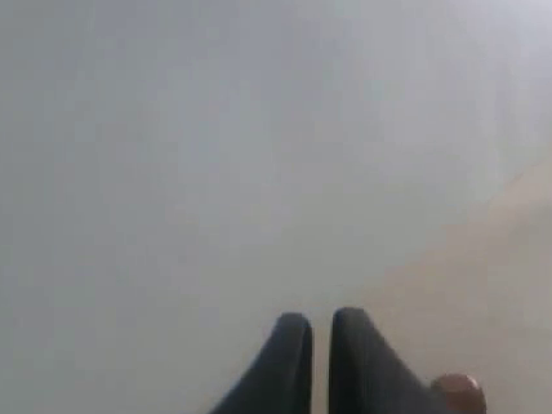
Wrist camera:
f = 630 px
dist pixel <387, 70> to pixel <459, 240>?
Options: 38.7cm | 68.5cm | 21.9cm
38.7cm
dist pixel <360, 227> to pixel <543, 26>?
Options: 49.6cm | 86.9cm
86.9cm
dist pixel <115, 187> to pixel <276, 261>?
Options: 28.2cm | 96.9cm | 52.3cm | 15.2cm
28.2cm
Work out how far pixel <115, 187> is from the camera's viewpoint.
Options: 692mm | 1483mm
692mm
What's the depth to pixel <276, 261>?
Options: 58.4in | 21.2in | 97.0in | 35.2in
35.2in
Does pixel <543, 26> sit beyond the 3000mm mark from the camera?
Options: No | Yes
No
